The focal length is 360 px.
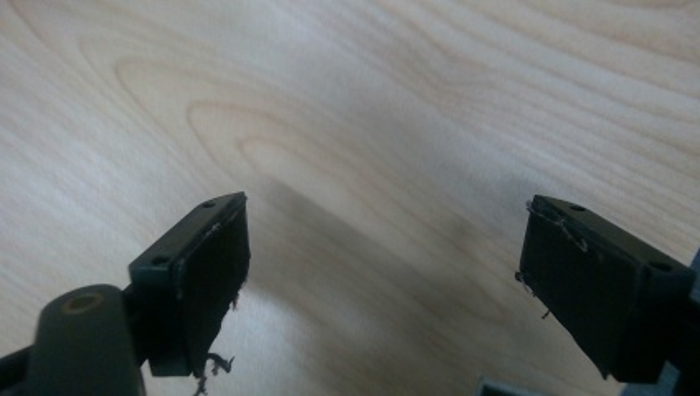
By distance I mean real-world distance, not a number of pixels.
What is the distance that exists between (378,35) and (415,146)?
4.0cm

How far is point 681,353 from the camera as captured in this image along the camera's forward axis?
2.47 inches

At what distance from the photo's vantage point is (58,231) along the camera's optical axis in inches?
4.57

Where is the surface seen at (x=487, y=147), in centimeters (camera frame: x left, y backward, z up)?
(-4.6, -11.9, 1.7)

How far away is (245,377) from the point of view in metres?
0.112

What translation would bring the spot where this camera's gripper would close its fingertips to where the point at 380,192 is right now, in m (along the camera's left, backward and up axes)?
(-0.001, -0.005, 0.010)

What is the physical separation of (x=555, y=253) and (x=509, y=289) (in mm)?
36

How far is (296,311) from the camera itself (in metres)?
0.114

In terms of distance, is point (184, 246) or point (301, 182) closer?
point (184, 246)

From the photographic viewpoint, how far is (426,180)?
4.63 inches

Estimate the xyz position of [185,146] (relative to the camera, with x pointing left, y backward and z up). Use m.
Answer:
(0.054, -0.118, 0.018)

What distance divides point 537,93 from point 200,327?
12.2 centimetres

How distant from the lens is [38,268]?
0.377 ft

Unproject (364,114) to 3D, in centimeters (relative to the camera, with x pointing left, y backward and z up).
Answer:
(-0.5, -11.9, 2.8)

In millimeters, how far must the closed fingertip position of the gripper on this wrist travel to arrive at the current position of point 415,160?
25

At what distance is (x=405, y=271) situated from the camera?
11.5cm

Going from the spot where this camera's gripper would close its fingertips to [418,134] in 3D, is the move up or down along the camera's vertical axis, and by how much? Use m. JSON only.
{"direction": "up", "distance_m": 0.030}

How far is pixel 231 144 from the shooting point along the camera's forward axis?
0.388 ft

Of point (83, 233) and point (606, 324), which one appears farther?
point (83, 233)

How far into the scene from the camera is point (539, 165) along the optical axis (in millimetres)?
118

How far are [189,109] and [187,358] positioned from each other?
8.3 centimetres

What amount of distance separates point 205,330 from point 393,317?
0.199ft

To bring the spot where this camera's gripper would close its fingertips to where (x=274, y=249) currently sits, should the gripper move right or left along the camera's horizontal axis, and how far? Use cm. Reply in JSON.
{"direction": "left", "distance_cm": 3.3}

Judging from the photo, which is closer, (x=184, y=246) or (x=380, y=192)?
(x=184, y=246)

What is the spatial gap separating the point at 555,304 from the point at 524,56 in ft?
0.272
